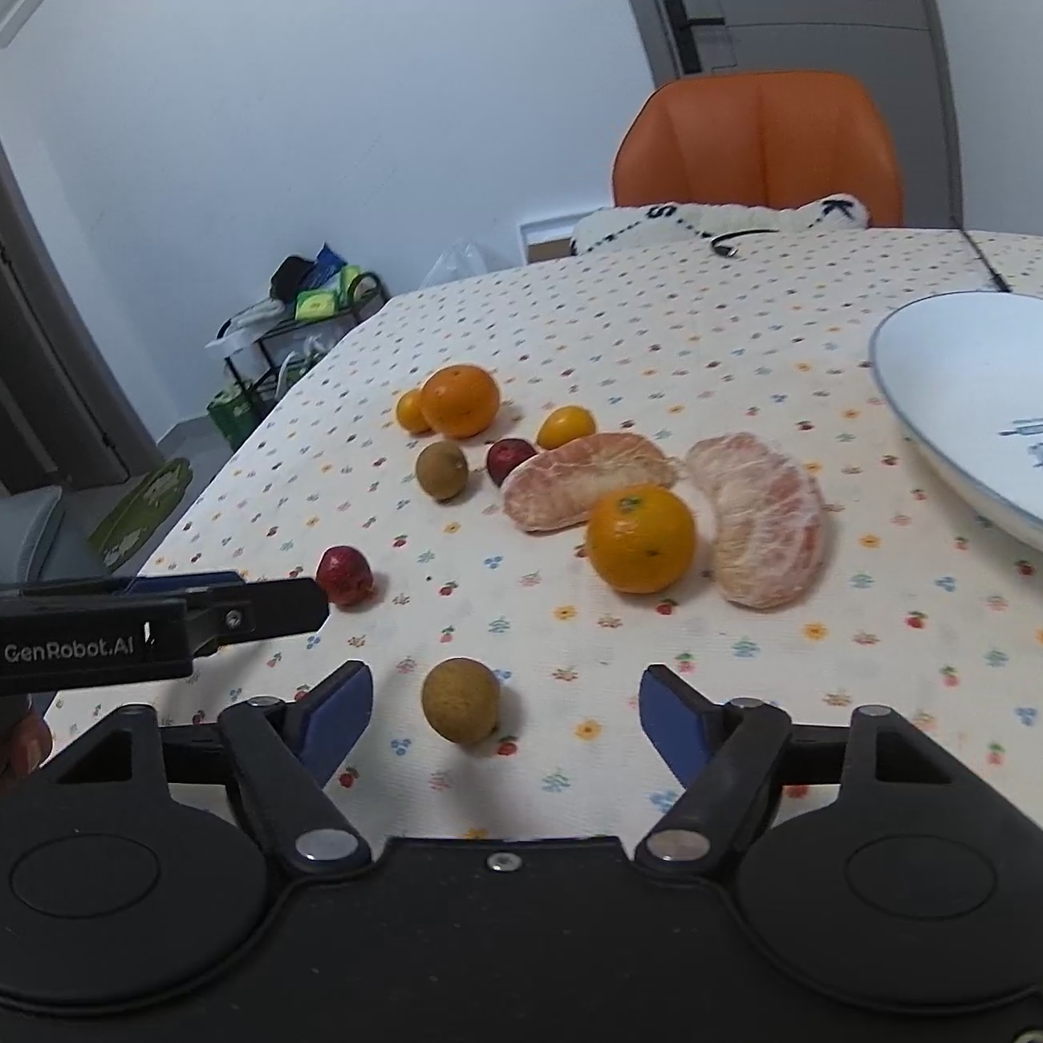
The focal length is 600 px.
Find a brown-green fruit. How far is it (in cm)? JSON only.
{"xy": [457, 693], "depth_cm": 17.8}
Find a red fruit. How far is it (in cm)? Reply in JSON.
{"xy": [346, 581], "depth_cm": 24.5}
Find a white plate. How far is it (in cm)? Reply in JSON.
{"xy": [1010, 389], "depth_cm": 21.7}
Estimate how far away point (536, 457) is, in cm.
25.8
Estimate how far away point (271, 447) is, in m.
0.411
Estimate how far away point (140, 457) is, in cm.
247.7
